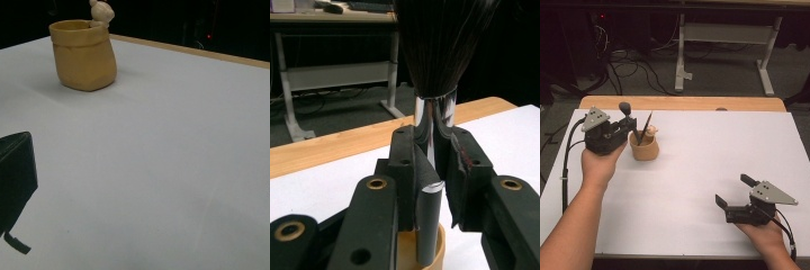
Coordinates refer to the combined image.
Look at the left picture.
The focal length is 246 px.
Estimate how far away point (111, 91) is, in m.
0.33
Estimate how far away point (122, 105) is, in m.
0.29
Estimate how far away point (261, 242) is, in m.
0.15
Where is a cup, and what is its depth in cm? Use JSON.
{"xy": [82, 54], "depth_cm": 30.2}
